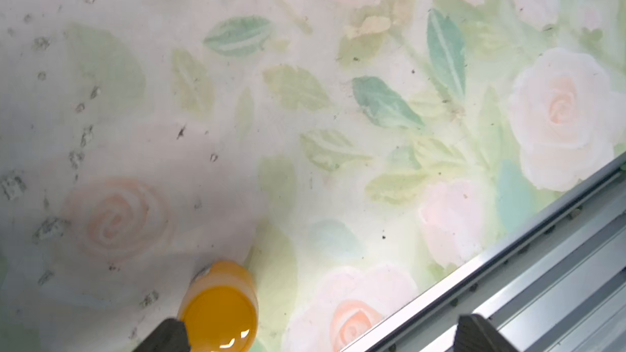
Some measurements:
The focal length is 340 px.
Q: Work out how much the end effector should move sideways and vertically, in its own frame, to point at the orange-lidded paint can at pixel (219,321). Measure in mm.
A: 41 mm left, then 39 mm down
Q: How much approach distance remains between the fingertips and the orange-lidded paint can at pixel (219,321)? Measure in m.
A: 0.028 m
